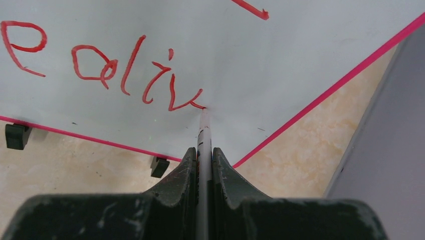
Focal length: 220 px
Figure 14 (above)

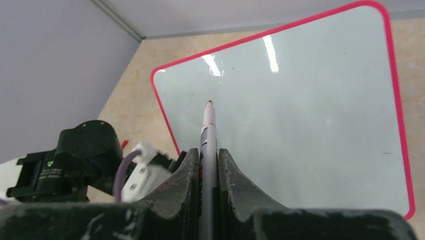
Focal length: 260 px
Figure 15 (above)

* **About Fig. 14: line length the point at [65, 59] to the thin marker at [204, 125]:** 10.9cm
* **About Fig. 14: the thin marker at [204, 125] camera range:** 16.4cm
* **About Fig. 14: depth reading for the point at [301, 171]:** 35.0cm
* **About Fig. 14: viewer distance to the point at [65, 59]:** 15.0cm
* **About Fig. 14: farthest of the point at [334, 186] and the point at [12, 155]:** The point at [334, 186]
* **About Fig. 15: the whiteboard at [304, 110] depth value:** 33.1cm
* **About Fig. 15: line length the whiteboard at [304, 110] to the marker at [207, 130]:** 21.7cm
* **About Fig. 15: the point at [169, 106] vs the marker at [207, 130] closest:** The marker at [207, 130]
